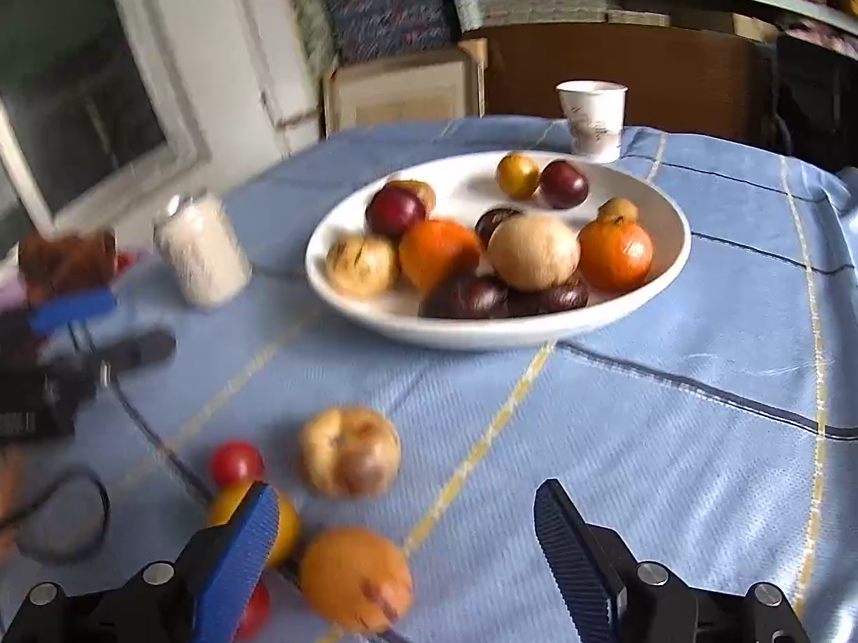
To get the paper cup sliding away from the pale brown fruit at (348, 445), which side of it do I hit, right or left, camera view?
=> Left
When rendering a z-buffer whose values increase with distance from the camera, which has the larger value, the paper cup or the pale brown fruit at (348, 445)?
=> The paper cup
If I poke the left side of the pale brown fruit at (348, 445), as seen in the image, does it move closer to the paper cup?
=> Yes
If this were one lens of a stereo pair, which would show the smaller disparity between left and right images: the pale brown fruit at (348, 445) or the paper cup?
=> The paper cup
